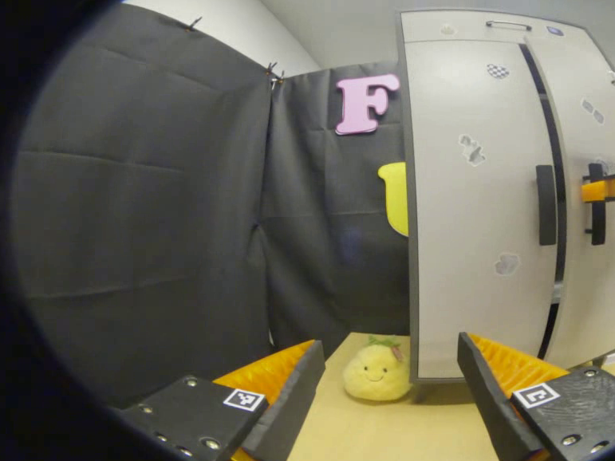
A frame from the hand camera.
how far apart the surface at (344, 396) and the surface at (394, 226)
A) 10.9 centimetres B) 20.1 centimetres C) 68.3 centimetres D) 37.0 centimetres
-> C)
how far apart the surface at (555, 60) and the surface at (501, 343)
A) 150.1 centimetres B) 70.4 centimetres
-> B)
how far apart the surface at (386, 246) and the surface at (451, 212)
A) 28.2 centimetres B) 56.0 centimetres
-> B)
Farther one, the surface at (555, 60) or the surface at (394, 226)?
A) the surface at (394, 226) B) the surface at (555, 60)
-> A)
